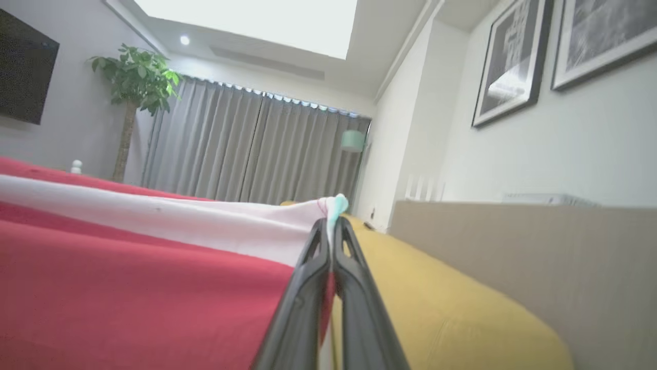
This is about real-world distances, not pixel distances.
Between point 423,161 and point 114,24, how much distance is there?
342.6cm

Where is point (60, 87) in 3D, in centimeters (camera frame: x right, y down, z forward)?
(-244.1, -107.4, 216.5)

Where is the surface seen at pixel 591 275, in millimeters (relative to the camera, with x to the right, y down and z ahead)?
(484, 129, 445)

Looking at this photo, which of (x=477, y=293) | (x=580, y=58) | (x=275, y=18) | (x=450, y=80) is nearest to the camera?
(x=477, y=293)

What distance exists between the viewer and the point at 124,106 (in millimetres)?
2933

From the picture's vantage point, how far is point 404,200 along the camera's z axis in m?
1.571

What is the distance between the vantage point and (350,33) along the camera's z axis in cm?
232.3

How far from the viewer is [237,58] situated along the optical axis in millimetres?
3358

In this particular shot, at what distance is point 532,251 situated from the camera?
1.908 ft

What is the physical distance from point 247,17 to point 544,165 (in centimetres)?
272.1

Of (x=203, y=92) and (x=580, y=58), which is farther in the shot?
(x=203, y=92)

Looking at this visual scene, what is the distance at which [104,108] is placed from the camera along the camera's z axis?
105.47 inches

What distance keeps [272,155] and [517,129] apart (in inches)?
118.47

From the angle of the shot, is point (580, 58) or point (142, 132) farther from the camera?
point (142, 132)

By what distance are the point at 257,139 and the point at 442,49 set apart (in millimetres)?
2588

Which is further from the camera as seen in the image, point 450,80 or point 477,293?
point 450,80

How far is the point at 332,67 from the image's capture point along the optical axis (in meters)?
3.045

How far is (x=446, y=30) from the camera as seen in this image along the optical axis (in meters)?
1.705

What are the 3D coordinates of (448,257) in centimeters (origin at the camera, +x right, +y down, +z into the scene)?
(43.7, 19.1, 92.3)

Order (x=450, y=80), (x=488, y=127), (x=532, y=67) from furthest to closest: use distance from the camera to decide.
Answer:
(x=450, y=80), (x=488, y=127), (x=532, y=67)

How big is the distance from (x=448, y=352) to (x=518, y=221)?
0.441 meters

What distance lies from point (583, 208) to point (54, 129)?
11.622 feet

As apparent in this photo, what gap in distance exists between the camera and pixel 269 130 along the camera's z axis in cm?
358.6
